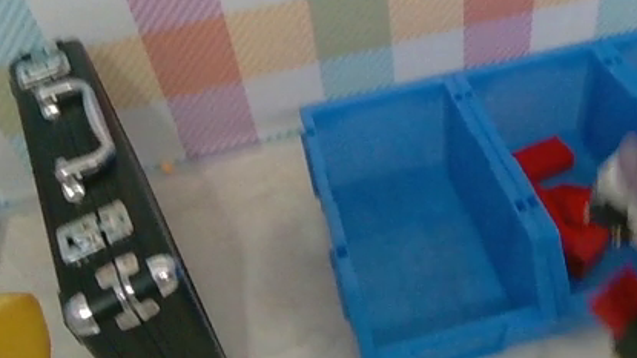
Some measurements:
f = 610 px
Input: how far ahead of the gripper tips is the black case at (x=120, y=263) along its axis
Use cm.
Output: 19.5 centimeters.
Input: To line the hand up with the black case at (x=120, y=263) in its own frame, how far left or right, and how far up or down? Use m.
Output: Left: 0.125 meters, down: 0.161 meters.
